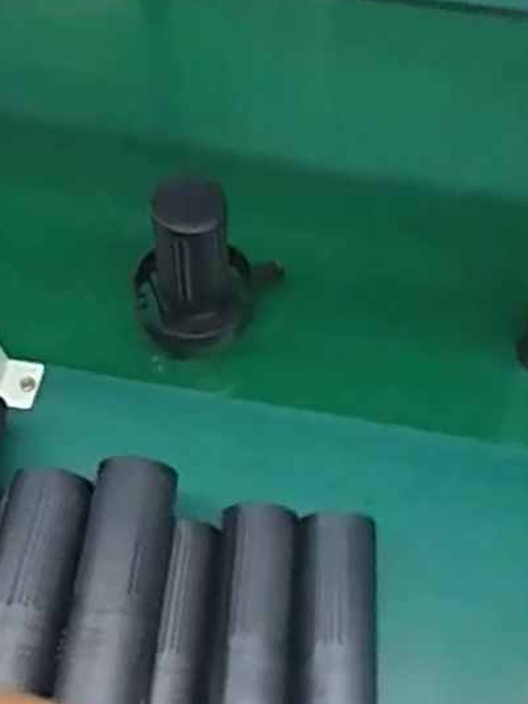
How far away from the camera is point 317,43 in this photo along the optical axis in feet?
3.273

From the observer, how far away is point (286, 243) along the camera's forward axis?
2.483 feet

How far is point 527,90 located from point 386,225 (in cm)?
31.9

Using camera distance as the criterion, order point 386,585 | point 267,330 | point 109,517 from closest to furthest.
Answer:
1. point 109,517
2. point 386,585
3. point 267,330

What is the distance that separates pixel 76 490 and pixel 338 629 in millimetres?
194

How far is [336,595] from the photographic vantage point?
22.48 inches

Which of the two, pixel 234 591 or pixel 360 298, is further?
pixel 360 298

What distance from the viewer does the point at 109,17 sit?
1.005 m

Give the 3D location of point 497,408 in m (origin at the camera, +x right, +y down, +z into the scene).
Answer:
(0.200, 0.048, 0.728)

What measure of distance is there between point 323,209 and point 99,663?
43.4 centimetres

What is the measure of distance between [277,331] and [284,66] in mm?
434

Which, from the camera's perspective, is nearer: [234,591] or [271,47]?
[234,591]

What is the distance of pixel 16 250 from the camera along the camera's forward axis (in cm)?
88.9

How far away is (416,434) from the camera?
2.203 feet

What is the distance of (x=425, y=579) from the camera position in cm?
63.2

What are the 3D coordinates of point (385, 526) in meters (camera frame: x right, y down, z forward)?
(0.092, 0.132, 0.648)

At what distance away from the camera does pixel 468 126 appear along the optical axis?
0.996 metres

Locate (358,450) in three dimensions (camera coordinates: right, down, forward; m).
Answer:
(0.074, 0.077, 0.669)

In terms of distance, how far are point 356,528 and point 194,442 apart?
158 millimetres

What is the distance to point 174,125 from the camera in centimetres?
106.2

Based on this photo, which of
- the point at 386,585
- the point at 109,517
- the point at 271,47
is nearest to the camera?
the point at 109,517

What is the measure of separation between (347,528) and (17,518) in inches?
8.62

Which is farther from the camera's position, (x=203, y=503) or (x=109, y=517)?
(x=203, y=503)
